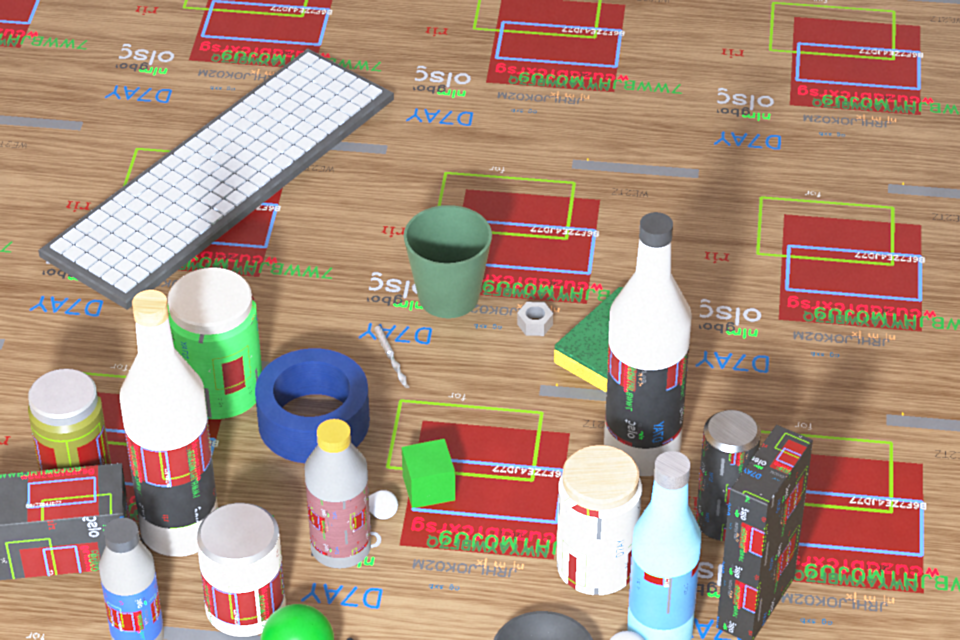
1. Of pixel (403, 68) and pixel (424, 553), which has the smaller depth?
pixel (424, 553)
2. Of pixel (130, 337) and the bottle at pixel (129, 584), which has the smaller depth?
the bottle at pixel (129, 584)
3. Of pixel (597, 265) and the can at pixel (723, 466), which has the smaller depth?
the can at pixel (723, 466)
4. Of pixel (205, 547) and pixel (572, 131), which has the smaller depth?
pixel (205, 547)
5. Let me know the depth of the nut at pixel (535, 312).
2.59 metres
